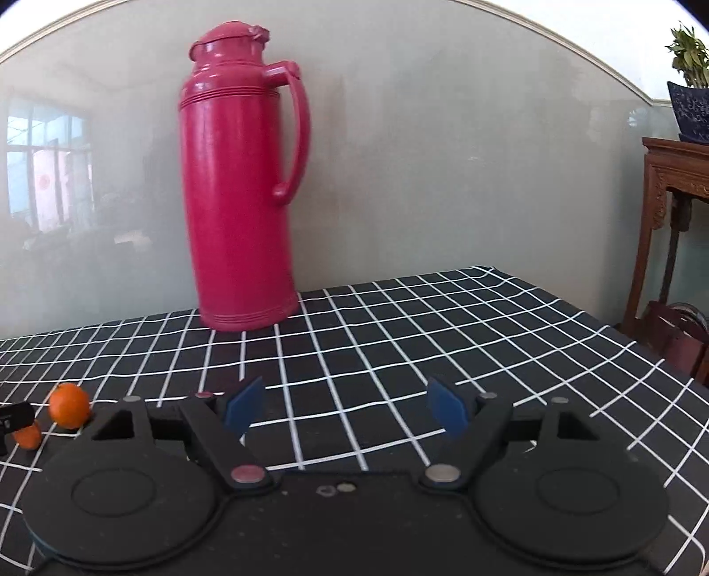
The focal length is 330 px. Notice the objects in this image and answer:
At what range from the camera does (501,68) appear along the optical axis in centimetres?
46.2

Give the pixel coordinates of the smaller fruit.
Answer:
(28,435)

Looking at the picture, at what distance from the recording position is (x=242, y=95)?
292 mm

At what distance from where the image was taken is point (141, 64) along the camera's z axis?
0.320 meters

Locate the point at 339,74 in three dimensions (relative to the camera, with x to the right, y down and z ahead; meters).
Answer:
(-0.013, -0.339, 0.410)

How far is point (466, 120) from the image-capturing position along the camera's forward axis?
48.3 centimetres

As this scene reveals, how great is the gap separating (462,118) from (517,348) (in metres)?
0.405

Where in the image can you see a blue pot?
[691, 110]

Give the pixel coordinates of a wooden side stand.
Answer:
[678,186]

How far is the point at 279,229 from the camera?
0.369 m

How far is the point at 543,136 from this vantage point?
0.532 meters

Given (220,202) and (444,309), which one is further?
(444,309)

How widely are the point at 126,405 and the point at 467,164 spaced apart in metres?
0.577

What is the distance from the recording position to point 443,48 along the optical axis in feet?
1.401

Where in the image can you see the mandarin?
(69, 406)

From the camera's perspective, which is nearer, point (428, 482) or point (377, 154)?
point (428, 482)

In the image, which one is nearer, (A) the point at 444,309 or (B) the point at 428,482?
(B) the point at 428,482

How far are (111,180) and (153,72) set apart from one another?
17.3cm

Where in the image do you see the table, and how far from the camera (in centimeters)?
(443, 319), 37.8 centimeters

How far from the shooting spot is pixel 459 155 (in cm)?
50.2

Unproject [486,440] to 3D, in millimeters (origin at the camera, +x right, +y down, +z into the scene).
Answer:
(32, 32, 67)

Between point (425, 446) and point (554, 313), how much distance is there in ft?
0.926
